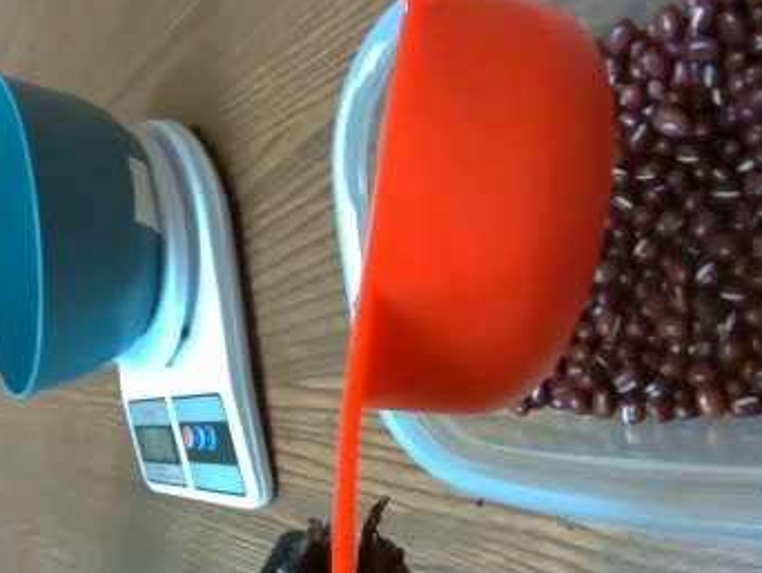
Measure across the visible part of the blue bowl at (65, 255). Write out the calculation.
True size ≈ 13.8 cm
Edge pixels: (51, 89), (76, 375)
Size in pixels = √((76 - 51)² + (375 - 89)²) = 287 px
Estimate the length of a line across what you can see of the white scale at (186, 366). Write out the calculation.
True size ≈ 21.1 cm
Edge pixels: (146, 121), (206, 500)
Size in pixels = √((206 - 146)² + (500 - 121)²) = 384 px
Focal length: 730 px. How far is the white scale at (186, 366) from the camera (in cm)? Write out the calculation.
Depth = focal length · true size / size in pixels = 730 · 21.1 / 384 = 40.1 cm
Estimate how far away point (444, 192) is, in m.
0.09
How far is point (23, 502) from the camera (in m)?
0.86
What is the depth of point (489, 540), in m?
0.26
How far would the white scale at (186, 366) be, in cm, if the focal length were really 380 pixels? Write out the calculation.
Depth = focal length · true size / size in pixels = 380 · 21.1 / 384 = 20.9 cm
